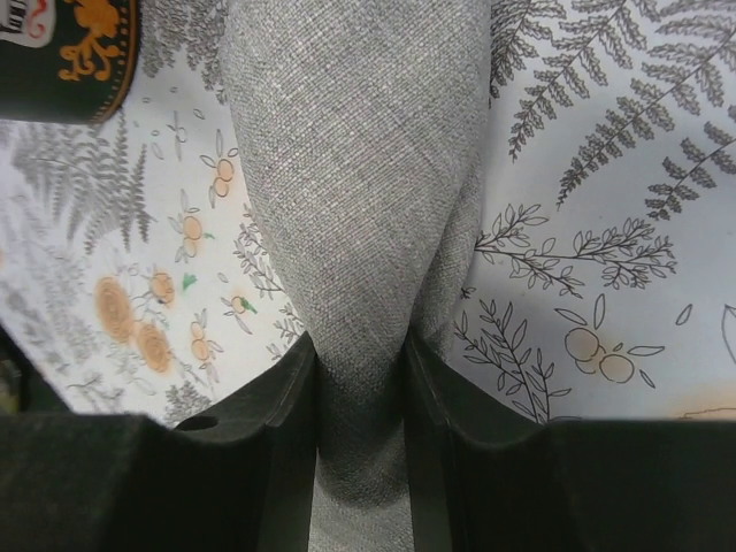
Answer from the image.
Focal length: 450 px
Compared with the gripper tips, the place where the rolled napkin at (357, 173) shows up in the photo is higher.
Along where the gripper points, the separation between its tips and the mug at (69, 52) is 10.8 centimetres.
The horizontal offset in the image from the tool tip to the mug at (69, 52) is 12.2 centimetres left.
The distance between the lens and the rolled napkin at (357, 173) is 10.4 centimetres.
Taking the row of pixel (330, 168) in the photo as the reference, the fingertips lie below it.
